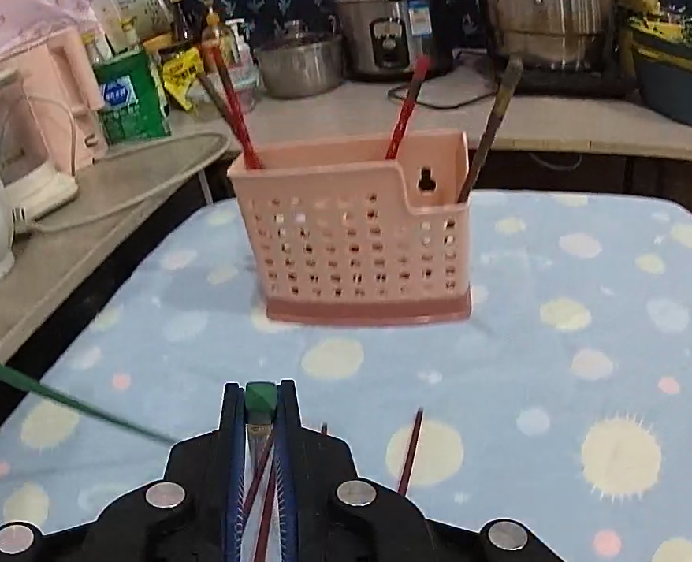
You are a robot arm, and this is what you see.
[INFO] can see the small steel pot: Yep
[INFO] blue spotted cloth position in the image: (613,339)
[INFO] the point at (462,459) depth estimate: 30.2 centimetres
[INFO] the back counter at (605,127) camera distance: 66.2 centimetres
[INFO] closer to camera (the point at (363,518) vs the point at (442,460)): The point at (363,518)
